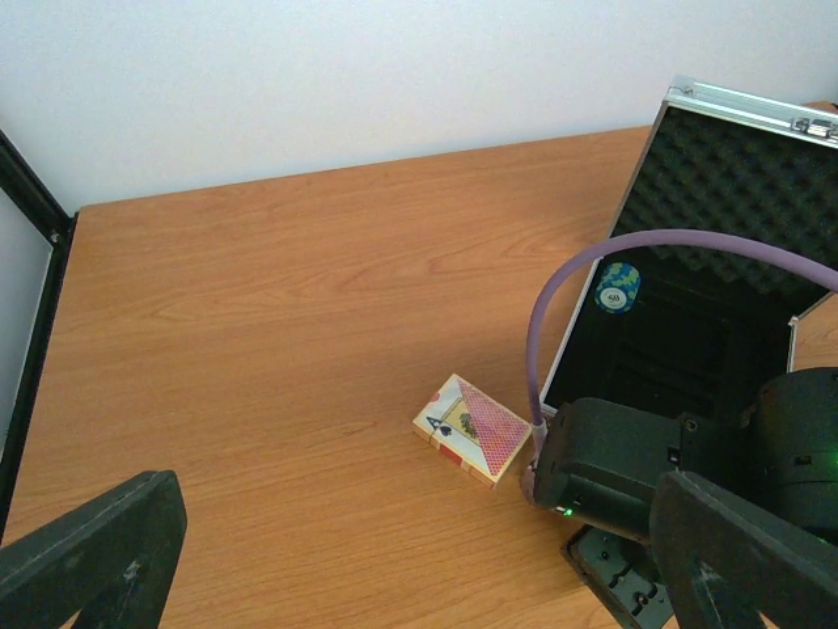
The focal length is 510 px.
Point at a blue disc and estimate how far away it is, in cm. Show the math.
Position in the image: (618, 287)
Endpoints: (608, 310), (628, 264)
Apparent span = sqrt((628 - 608)^2 + (310 - 264)^2) = 50 px
True span: about 5.2 cm
Distance from the camera = focal length * true span / apparent span = 510 * 5.2 / 50 = 53.0 cm
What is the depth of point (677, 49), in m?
0.667
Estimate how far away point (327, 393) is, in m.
0.501
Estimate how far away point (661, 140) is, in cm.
41.4
